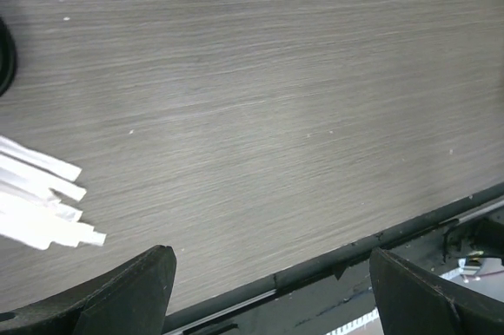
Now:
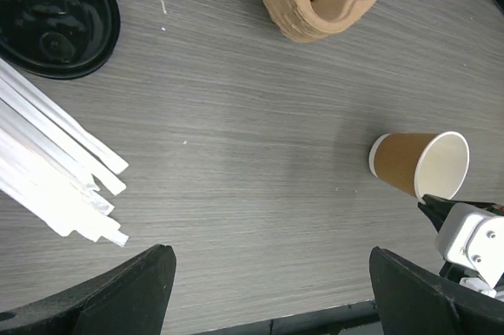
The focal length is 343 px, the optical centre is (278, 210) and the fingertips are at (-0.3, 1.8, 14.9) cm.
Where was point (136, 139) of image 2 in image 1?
[81, 142]
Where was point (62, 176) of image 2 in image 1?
[20, 199]
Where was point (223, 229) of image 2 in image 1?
[198, 204]
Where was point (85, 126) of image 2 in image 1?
[26, 143]
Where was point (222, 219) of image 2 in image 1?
[194, 195]
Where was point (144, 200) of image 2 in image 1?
[109, 197]
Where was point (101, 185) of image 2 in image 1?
[61, 195]
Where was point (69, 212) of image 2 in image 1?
[41, 226]
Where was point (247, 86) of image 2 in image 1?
[179, 54]
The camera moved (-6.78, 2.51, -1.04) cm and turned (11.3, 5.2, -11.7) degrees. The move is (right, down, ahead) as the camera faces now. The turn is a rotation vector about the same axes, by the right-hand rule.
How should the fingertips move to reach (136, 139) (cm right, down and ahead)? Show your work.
Same point in image 1: (81, 142)
Lens distortion: small
Corrected for the turn = (81, 142) rotated by (-11.3, -5.2, 11.7) degrees = (56, 166)
Shift in x = 56 − 136 = -80 px
Pixels from centre = 56 − 278 = -222 px
Depth = (focal length × move right − pixels from centre × move ahead) / shift = (343 × (-6.78) − (-222) × (-1.04)) / (-80) = (-2325.54 − 230.88) / (-80) = -2556.42 / (-80) = 32.0 cm
Right of the camera ≈ -13.4 cm
Down from the camera ≈ -6.7 cm
From the fingertips = (right, down, depth) − fingertips = (-13.4, -6.7, 32.0) − (-0.3, 1.8, 14.9) = (-13.1, -8.5, 17.1) cm
Between the fingers? no
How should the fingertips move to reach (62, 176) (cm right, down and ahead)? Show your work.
Same point in image 1: (20, 199)
Lens distortion: small
Corrected for the turn = (20, 199) rotated by (-11.3, -5.2, 11.7) degrees = (-30, 209)
Shift in x = -30 − 62 = -92 px
Pixels from centre = -30 − 278 = -308 px
Depth = (focal length × move right − pixels from centre × move ahead) / shift = (343 × (-6.78) − (-308) × (-1.04)) / (-92) = (-2325.54 − 320.32) / (-92) = -2645.86 / (-92) = 28.8 cm
Right of the camera ≈ -18.5 cm
Down from the camera ≈ -2.9 cm
From the fingertips = (right, down, depth) − fingertips = (-18.5, -2.9, 28.8) − (-0.3, 1.8, 14.9) = (-18.2, -4.7, 13.9) cm
Between the fingers? no
